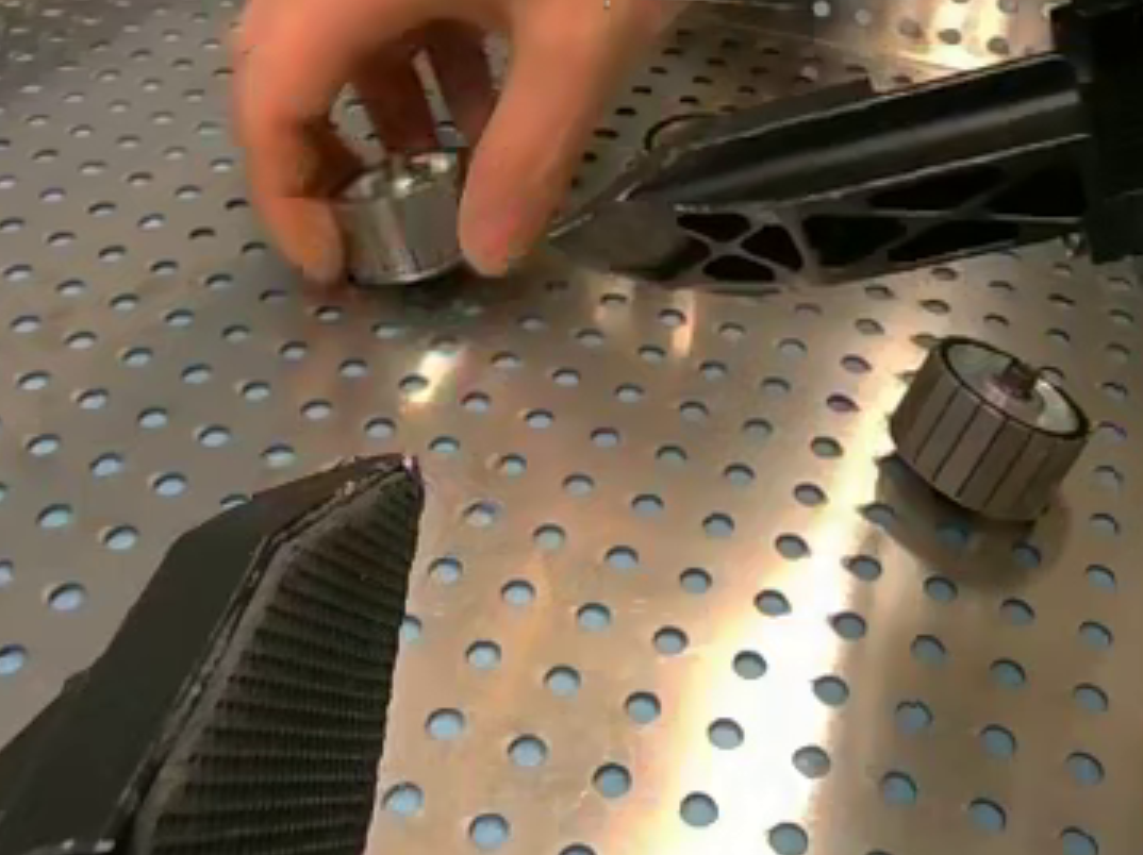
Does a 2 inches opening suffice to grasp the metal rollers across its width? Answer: yes
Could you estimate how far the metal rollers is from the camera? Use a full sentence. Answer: From where the picture was taken, the metal rollers is about 11.0 inches away.
